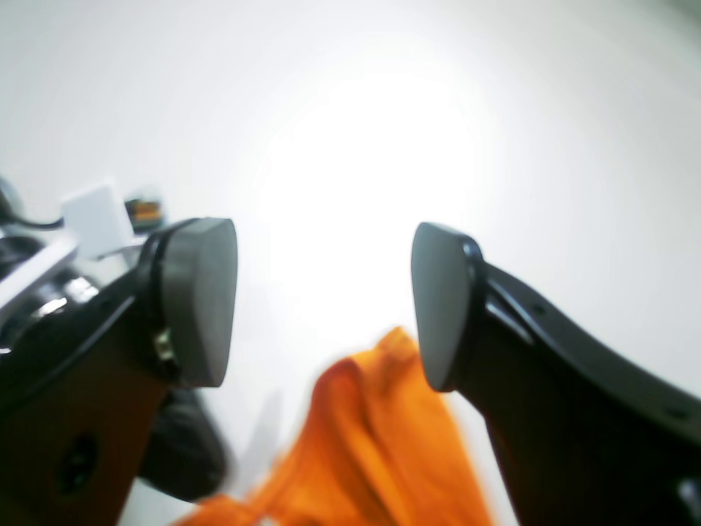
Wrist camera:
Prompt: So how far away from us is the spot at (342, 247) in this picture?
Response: 308 millimeters

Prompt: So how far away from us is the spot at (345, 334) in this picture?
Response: 281 millimeters

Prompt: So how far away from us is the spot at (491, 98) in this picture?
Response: 366 millimeters

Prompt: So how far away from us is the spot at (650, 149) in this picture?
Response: 347 millimeters

